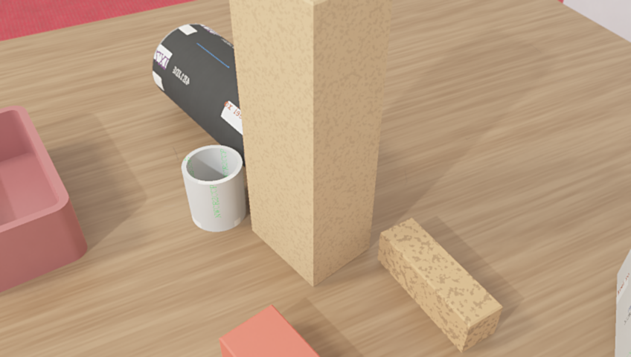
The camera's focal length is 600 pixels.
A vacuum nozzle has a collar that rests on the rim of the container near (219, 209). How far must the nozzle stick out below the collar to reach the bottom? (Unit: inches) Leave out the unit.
1.2
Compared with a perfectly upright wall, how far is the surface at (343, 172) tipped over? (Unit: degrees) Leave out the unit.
0
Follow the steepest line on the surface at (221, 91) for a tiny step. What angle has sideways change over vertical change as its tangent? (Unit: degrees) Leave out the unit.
51
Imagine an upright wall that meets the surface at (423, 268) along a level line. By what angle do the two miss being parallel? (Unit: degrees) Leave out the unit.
89
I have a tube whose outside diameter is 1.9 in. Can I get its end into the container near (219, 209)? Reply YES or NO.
NO.
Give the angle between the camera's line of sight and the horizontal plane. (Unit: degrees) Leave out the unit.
42
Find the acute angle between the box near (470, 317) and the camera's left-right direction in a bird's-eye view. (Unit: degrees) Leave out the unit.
58
